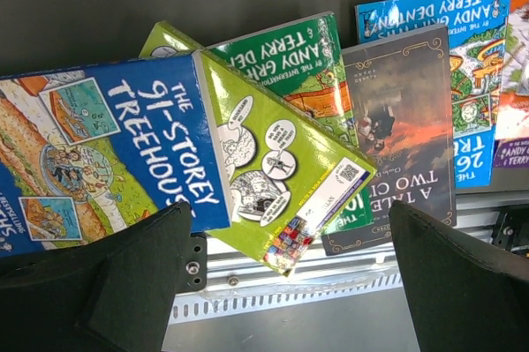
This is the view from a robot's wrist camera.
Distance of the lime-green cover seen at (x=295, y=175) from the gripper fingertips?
12.9 centimetres.
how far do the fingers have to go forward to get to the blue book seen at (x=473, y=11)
20.4 centimetres.
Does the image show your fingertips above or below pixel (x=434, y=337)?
Above.
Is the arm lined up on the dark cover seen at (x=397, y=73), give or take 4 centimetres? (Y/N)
N.
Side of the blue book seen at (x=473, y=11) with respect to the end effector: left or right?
Right.
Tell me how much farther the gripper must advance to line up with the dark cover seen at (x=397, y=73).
16.3 centimetres.
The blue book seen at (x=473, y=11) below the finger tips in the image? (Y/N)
N.
